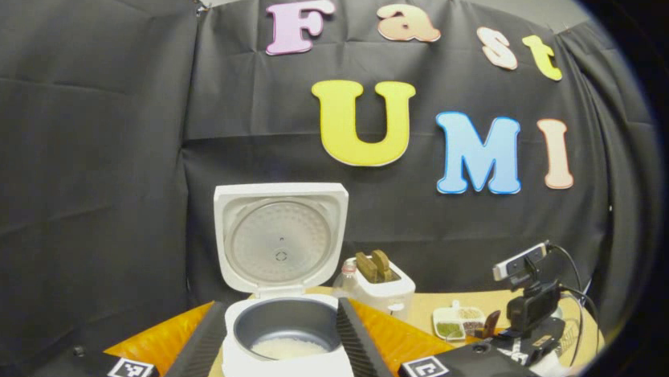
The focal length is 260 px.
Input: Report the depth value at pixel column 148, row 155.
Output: I'd estimate 72.1 cm.
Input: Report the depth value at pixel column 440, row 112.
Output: I'd estimate 87.4 cm.
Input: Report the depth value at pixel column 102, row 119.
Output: I'd estimate 51.9 cm.
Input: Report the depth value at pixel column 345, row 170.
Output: I'd estimate 91.7 cm.
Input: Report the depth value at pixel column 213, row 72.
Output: I'd estimate 92.5 cm.
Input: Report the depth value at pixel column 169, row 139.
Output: I'd estimate 81.7 cm.
